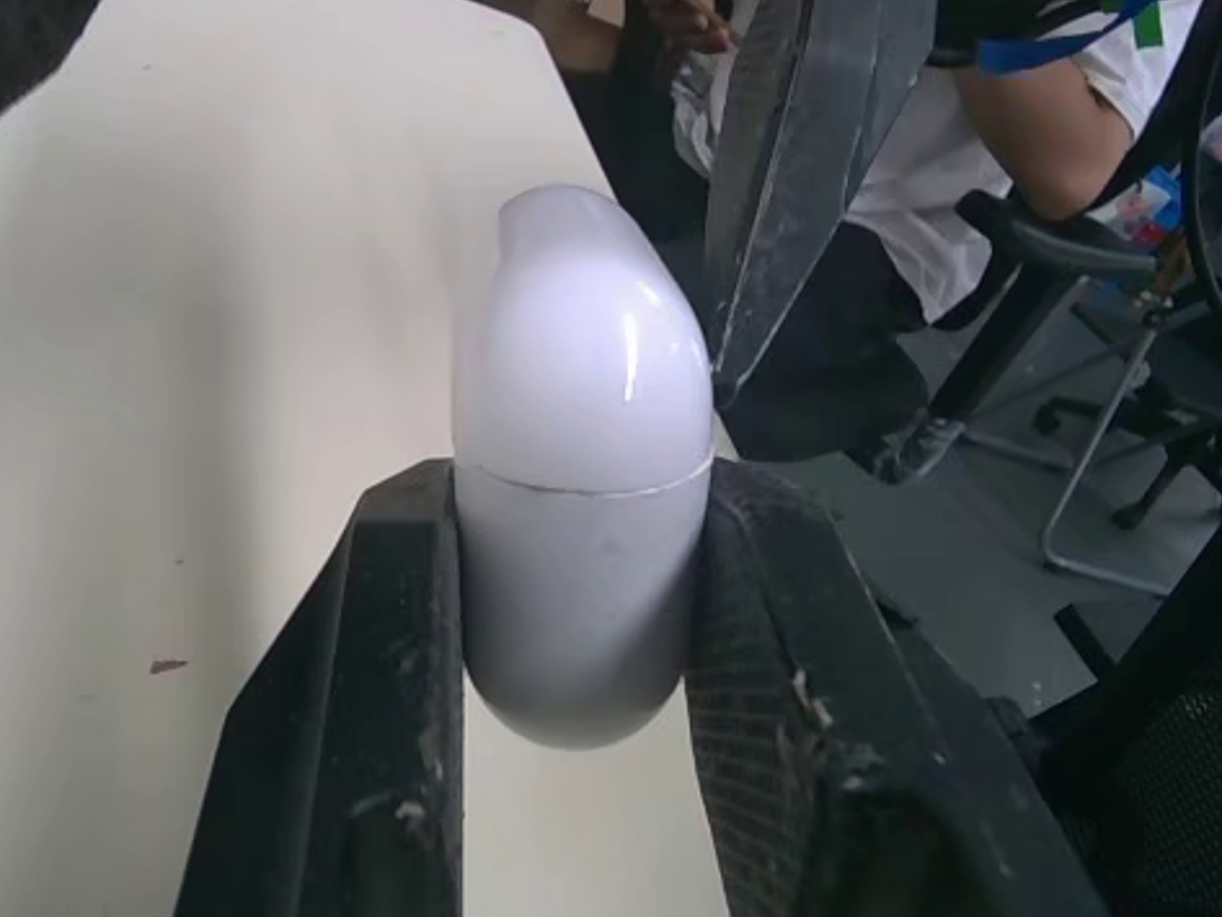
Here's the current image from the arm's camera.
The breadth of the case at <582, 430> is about 0.019 m.
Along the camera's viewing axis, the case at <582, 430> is 0.072 m out.
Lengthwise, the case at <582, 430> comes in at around 0.047 m.
